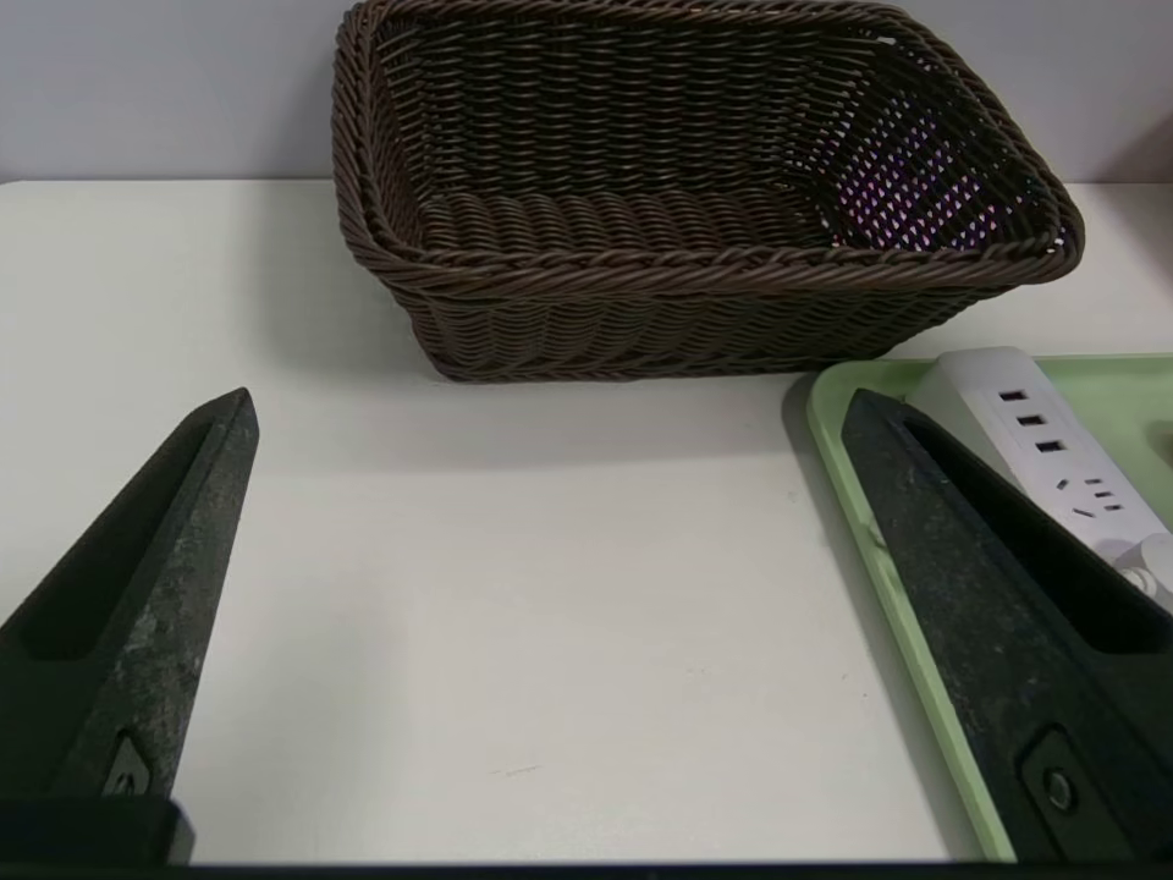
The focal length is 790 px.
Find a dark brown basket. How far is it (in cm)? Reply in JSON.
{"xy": [673, 187], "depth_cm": 45.7}
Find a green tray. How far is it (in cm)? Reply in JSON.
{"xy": [1140, 395], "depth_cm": 38.8}
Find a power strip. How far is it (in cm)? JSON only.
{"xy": [989, 395], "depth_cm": 34.2}
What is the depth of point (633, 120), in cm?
43.0
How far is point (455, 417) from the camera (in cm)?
36.2
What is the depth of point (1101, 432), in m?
0.371
